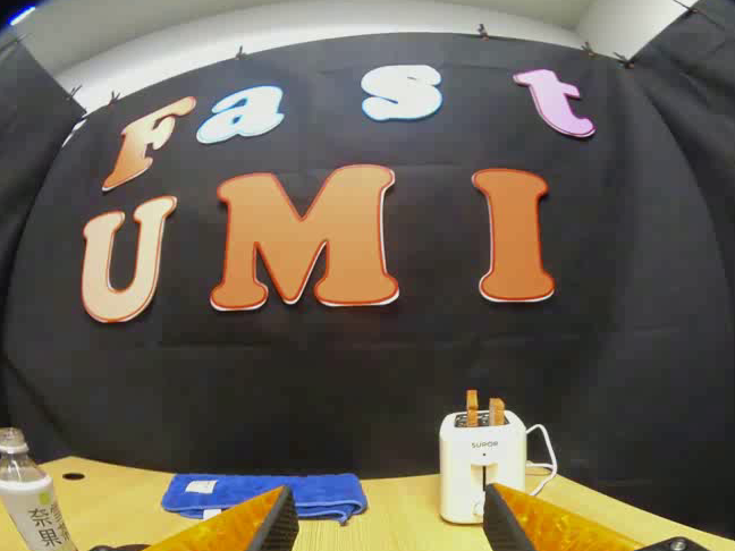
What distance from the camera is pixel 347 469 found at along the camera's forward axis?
68.0cm

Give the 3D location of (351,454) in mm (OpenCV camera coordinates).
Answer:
(-38, 428, 688)

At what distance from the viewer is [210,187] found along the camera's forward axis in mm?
807

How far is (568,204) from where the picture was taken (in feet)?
2.529

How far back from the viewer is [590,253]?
746 mm

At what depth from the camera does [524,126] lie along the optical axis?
819 millimetres

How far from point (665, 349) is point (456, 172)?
2.161 feet

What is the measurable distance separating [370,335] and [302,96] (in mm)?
714

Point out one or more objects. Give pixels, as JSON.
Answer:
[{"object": "bottle", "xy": [28, 505]}]

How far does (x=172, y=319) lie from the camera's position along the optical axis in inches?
28.96

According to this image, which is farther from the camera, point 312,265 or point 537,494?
point 312,265

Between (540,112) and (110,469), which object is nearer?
(110,469)

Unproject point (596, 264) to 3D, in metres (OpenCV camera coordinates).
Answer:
(0.533, -0.050, 0.739)

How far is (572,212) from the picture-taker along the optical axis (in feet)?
2.513

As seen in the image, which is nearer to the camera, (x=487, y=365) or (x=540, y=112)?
(x=487, y=365)

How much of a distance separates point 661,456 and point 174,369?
1129 mm

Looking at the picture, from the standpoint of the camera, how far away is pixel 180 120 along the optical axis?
0.848 m

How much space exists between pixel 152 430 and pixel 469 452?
704 mm
